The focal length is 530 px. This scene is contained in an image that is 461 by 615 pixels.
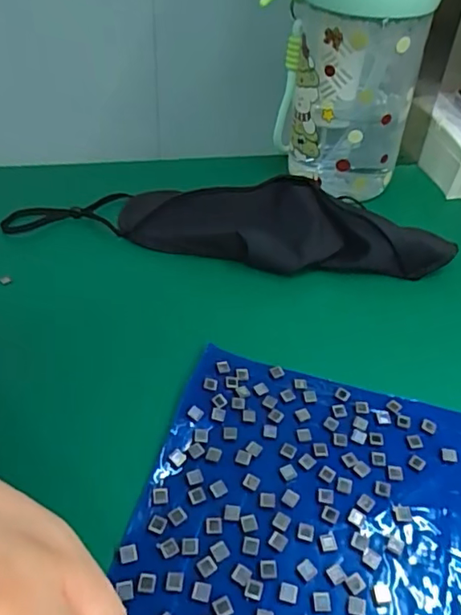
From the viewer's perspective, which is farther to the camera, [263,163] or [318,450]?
[263,163]

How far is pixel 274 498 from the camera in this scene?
0.225m

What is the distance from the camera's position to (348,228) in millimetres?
327

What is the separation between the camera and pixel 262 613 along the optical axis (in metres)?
0.194

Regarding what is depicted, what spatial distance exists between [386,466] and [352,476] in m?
0.017

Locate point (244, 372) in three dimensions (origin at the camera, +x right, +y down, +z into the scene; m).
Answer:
(0.007, 0.033, 0.272)

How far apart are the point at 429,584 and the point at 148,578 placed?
0.107 m

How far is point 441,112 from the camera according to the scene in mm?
406

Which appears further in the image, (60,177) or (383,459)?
(60,177)

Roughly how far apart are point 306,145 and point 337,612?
28.9 centimetres

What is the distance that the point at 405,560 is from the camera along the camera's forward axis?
0.210 metres

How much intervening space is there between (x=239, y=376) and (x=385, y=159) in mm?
203

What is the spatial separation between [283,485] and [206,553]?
0.043 m

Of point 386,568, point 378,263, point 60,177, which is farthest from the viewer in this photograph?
point 60,177

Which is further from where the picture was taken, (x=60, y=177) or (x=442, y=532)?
(x=60, y=177)

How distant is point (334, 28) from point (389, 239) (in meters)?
0.134

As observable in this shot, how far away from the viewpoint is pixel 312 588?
20.2 centimetres

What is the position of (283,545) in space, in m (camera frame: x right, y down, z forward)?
(0.021, 0.094, 0.212)

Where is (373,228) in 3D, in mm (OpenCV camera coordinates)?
(89, -49, 324)

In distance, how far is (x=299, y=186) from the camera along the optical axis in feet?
1.130

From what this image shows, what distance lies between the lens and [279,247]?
12.95 inches

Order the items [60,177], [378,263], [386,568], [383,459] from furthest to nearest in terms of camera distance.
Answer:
[60,177], [378,263], [383,459], [386,568]

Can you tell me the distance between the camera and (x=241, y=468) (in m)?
0.236
